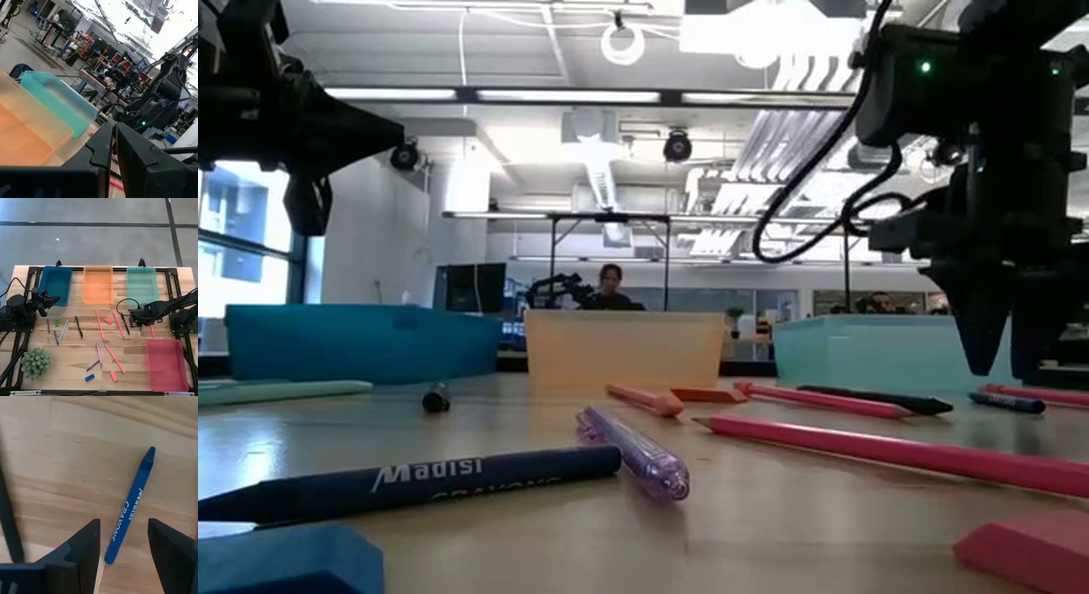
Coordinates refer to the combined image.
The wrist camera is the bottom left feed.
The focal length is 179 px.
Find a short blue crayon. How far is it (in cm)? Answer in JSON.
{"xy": [131, 509], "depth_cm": 12.2}
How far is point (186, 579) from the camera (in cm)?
6.5
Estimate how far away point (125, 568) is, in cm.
13.8
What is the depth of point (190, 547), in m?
0.07
